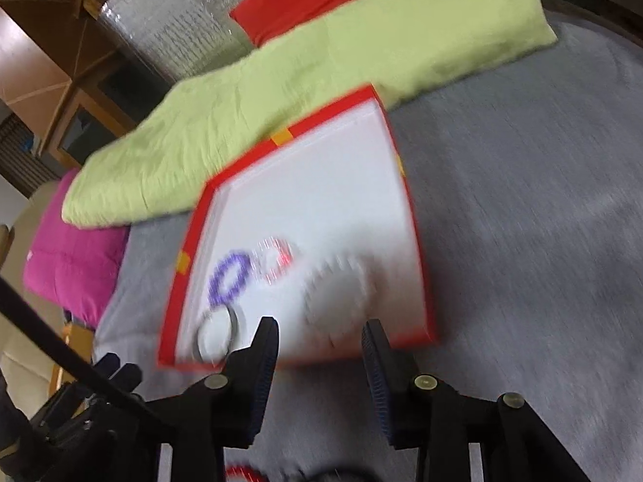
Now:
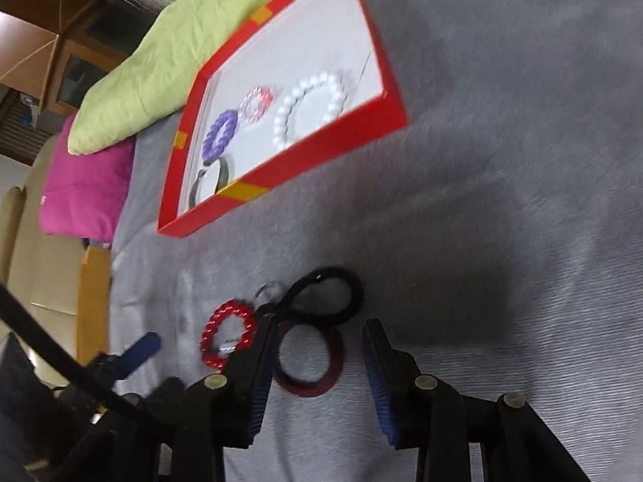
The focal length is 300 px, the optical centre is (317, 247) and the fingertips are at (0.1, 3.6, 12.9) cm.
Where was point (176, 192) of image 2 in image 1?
[176, 323]
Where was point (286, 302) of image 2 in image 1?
out of view
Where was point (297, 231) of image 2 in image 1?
[318, 424]
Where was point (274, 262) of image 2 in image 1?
[291, 447]
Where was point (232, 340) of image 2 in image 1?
out of view
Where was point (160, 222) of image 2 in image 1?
[159, 355]
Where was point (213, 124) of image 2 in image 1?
[221, 261]
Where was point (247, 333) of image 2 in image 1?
out of view
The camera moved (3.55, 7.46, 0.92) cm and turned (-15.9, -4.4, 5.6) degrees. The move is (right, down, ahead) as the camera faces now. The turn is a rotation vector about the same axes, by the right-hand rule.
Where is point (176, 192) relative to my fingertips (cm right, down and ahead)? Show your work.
In image 1: (176, 323)
Lens distortion: too large to triangulate
Depth by eye ≈ 31.5 cm
Right of the camera ≈ -16.3 cm
Down from the camera ≈ -6.3 cm
Offset = (right, down, depth) - fingertips = (-16.3, -6.3, 31.5) - (0.1, 3.6, 12.9) = (-16.4, -9.9, 18.6) cm
Between the fingers? no
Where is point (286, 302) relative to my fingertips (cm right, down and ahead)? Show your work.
In image 1: out of view, so can't triangulate
Depth by eye ≈ 17.6 cm
Right of the camera = (x - centre x) × depth / focal length = (286 - 317) × 17.6 / 300 = -1.8 cm
Down from the camera = (y - centre y) × depth / focal length = (302 - 247) × 17.6 / 300 = 3.2 cm
Offset = (right, down, depth) - fingertips = (-1.8, 3.2, 17.6) - (0.1, 3.6, 12.9) = (-1.9, -0.4, 4.7) cm
Between the fingers? no
